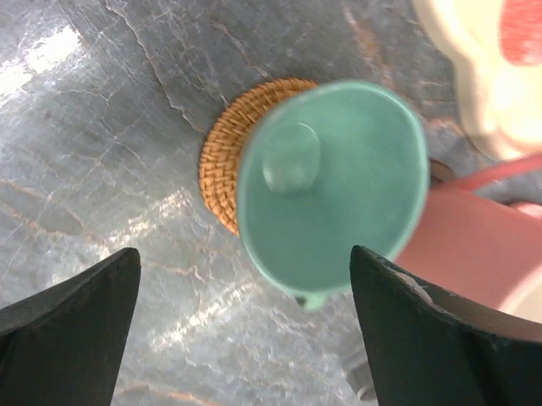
Q1. If a wiper moved leftward across the whole photo, which would it pass later, the pink cup @ (518, 262) or the teal cup @ (332, 172)?
A1. the teal cup

Q2. For a person standing opposite the camera and facing it, which side of the pink cup @ (518, 262) is the teal cup @ (332, 172) on from their point of view, right or left?
A2. right

